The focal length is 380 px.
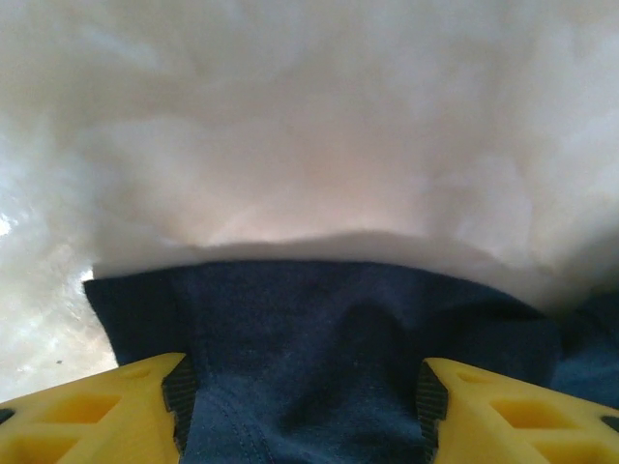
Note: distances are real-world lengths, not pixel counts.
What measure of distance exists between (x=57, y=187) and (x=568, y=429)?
0.340 feet

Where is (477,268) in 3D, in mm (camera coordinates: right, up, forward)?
(49, -9, 106)

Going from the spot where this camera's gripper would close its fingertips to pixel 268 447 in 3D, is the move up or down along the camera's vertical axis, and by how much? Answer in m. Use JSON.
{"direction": "down", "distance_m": 0.024}

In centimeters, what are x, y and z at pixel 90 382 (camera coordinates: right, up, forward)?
(-4.2, -2.9, 7.4)

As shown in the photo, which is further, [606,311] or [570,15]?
[606,311]

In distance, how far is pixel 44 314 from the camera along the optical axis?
90mm

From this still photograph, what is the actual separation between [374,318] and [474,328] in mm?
29

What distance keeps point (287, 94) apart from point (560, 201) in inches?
3.08

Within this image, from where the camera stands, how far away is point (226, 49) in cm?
7.2

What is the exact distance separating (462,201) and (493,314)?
1.40 inches

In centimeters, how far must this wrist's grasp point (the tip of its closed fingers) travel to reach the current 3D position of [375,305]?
2.5

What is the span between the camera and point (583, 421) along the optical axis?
62mm

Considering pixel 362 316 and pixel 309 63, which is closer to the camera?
pixel 309 63

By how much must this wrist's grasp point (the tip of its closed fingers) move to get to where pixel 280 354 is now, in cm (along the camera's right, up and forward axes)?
(-0.7, 0.4, 0.3)

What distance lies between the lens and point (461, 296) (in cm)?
10.4

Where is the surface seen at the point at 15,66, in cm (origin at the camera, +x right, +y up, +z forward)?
(-5.2, 3.0, 6.8)

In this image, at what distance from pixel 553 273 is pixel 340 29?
0.093 metres

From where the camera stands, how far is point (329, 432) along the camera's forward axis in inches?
4.09

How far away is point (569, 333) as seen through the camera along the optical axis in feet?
0.355

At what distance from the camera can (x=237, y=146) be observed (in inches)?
3.17

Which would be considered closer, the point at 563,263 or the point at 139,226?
the point at 139,226

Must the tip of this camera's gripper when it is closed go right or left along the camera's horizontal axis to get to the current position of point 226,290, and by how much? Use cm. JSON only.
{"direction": "left", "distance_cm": 1.9}

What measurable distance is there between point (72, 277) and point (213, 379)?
0.135ft

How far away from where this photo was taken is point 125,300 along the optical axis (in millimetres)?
90

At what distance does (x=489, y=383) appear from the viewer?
0.248 ft
